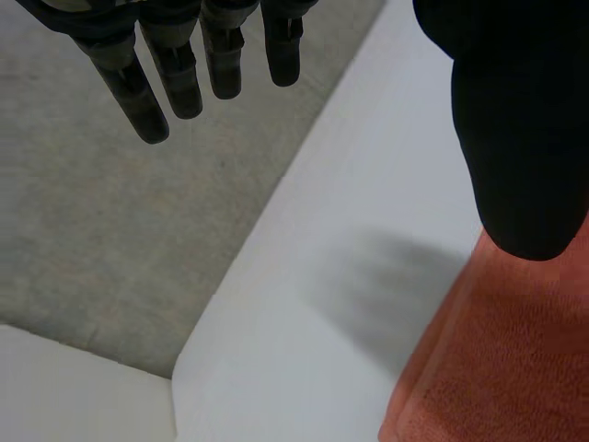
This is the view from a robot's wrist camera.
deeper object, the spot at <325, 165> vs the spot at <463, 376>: spot at <325, 165>
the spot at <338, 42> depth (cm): 63.6
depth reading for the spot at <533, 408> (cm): 16.3
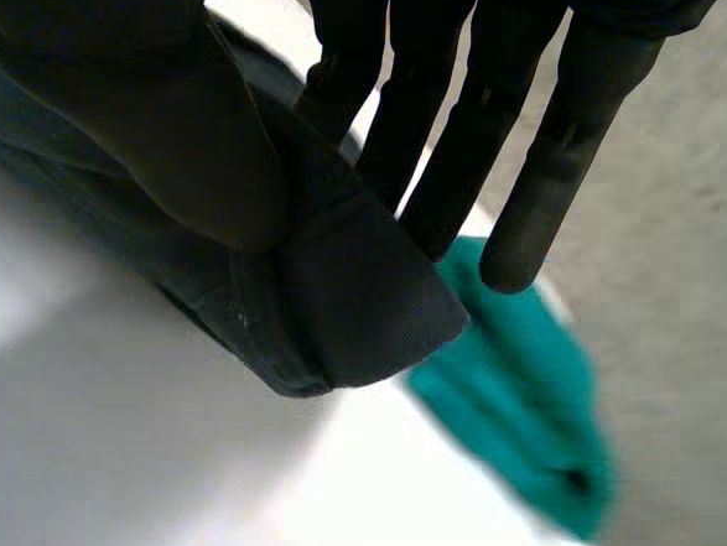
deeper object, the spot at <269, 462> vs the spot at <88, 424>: spot at <269, 462>
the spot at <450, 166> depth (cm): 13.5
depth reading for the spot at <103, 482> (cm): 15.4
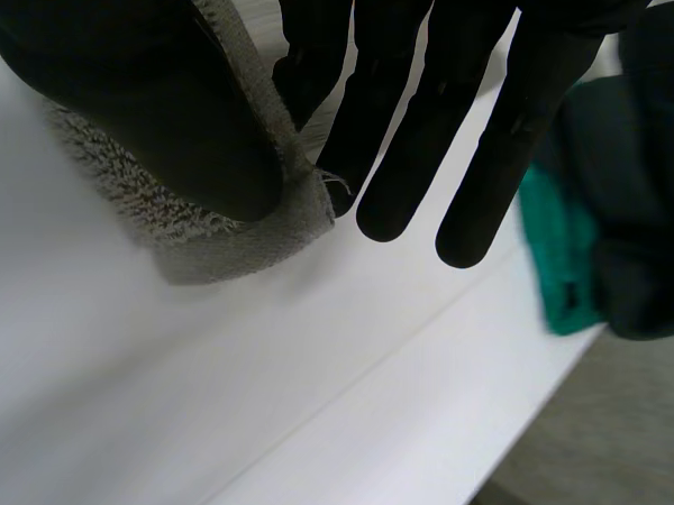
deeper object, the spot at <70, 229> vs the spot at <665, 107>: spot at <665, 107>
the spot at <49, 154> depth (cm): 16.3
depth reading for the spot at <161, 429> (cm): 18.6
